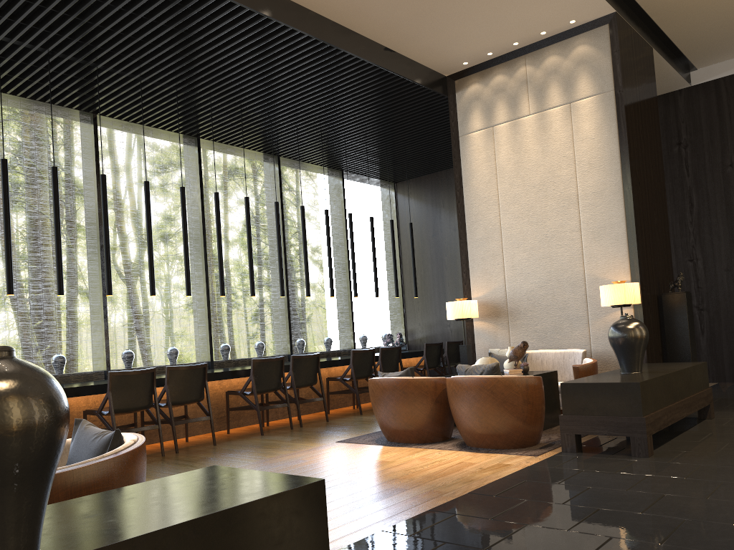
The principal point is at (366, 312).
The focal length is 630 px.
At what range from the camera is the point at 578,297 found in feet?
22.8

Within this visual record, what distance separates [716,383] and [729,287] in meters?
1.33

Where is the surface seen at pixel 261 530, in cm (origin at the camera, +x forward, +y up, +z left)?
(180, -62, 30)

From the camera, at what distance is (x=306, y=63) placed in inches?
271

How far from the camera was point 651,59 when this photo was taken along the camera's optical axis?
24.7 ft

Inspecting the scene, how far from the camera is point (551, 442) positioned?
204 inches

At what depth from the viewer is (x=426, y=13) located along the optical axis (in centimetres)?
640

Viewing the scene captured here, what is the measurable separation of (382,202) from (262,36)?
6.45 m

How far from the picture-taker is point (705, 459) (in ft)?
13.7

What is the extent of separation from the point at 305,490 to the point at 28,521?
79 cm

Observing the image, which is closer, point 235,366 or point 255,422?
point 255,422

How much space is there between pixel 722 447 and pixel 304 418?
4.85 metres

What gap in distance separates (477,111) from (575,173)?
60.5 inches

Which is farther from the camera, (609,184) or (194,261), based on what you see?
(194,261)

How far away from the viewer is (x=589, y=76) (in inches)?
270

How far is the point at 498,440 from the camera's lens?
16.4 ft

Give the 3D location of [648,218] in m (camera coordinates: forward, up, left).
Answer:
(6.90, 1.02, -3.06)

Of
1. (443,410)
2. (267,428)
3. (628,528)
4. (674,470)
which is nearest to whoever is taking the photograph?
(628,528)

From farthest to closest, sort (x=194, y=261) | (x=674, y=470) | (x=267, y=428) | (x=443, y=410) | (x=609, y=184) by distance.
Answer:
1. (x=194, y=261)
2. (x=267, y=428)
3. (x=609, y=184)
4. (x=443, y=410)
5. (x=674, y=470)

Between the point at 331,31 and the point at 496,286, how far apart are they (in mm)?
3389

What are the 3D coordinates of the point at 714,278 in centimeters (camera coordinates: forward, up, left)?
(879, 47, -481)

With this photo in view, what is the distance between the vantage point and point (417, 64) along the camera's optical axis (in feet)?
24.7

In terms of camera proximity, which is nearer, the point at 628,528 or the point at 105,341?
the point at 628,528
